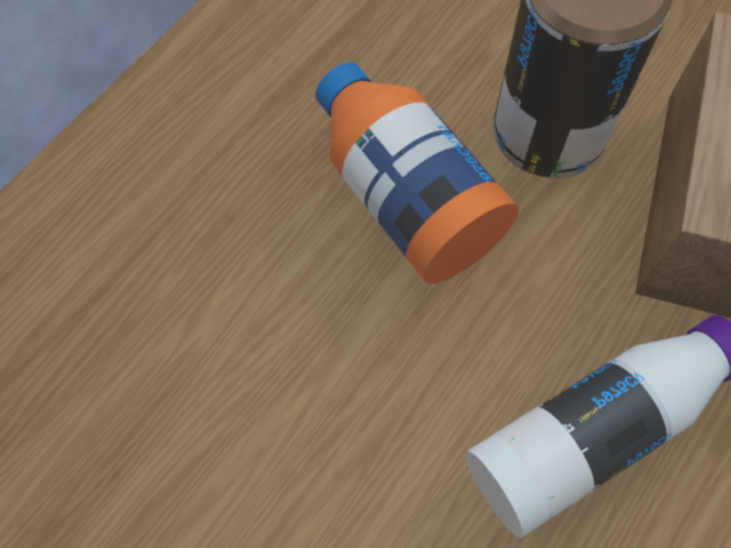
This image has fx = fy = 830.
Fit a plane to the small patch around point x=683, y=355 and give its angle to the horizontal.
about 23 deg
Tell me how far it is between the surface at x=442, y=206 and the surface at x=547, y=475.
about 5.2 inches
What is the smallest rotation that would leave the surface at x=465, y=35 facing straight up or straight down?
about 0 deg
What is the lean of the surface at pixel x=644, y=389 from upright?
about 88 deg
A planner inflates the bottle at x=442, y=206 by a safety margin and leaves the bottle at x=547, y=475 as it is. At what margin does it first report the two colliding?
about 3.3 inches
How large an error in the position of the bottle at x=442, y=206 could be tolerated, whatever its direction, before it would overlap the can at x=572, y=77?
about 1.2 inches
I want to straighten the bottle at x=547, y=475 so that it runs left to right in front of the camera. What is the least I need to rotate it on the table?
about 31 deg
